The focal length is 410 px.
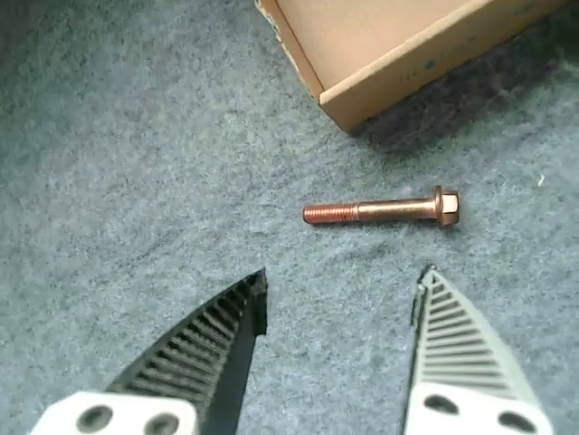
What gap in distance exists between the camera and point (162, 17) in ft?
0.834

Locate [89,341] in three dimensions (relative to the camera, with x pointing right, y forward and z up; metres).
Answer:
(-0.132, 0.270, -0.082)

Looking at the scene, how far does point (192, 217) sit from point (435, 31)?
0.529ft

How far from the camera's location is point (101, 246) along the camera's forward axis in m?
0.268

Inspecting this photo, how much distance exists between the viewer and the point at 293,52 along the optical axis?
7.08 inches

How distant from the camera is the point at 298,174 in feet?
0.725

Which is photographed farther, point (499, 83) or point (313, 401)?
point (313, 401)

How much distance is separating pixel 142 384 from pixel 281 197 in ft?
0.494

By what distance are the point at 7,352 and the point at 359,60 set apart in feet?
1.029

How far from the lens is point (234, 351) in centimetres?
9.9

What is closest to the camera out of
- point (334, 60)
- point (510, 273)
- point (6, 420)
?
point (510, 273)

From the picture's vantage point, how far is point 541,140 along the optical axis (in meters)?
0.182

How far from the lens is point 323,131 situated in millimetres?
217

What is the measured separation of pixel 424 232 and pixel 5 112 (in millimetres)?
305

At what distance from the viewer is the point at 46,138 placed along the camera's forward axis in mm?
286

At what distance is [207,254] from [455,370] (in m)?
0.177

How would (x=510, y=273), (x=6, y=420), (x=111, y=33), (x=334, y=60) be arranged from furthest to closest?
(x=6, y=420) > (x=111, y=33) > (x=334, y=60) > (x=510, y=273)

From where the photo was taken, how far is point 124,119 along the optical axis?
262mm

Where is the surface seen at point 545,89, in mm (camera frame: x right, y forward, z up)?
(114, 181, 56)

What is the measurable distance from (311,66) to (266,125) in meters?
0.039

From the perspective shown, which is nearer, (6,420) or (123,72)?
(123,72)

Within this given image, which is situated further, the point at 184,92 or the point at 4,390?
the point at 4,390

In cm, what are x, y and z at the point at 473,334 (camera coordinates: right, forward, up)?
(4.2, 9.4, -2.7)
